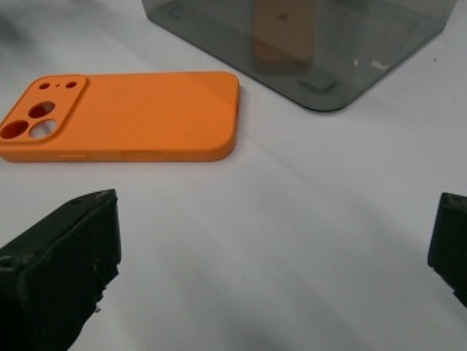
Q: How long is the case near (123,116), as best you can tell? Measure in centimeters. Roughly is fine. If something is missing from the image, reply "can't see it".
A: Around 15 cm
